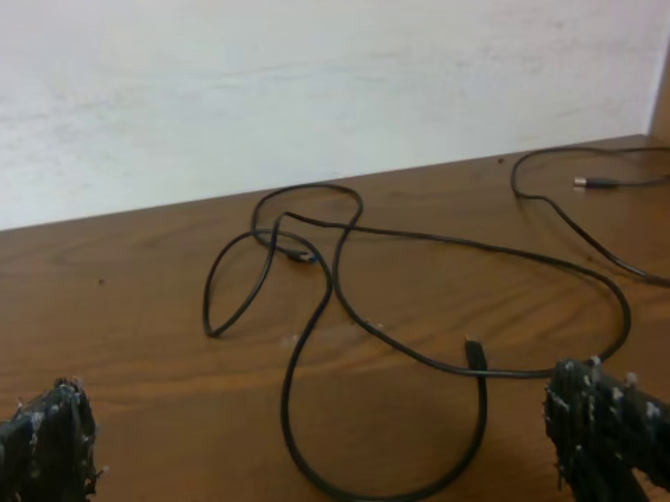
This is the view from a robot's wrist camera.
Query: depth of pixel (620, 297)
(Unit: centimetres)
Result: 37.2
Query: Which is more close to camera, pixel (469, 437) or pixel (639, 360)?
Result: pixel (469, 437)
Query: Report the depth value at pixel (378, 382). (Unit: centimetres)
Result: 31.7
Query: How far off is pixel (46, 388) from whoever took this picture (centimetres)?
Result: 33.2
Query: Compute the depth of pixel (97, 156) in camera coordinates. (Unit: centimetres)
Result: 55.8
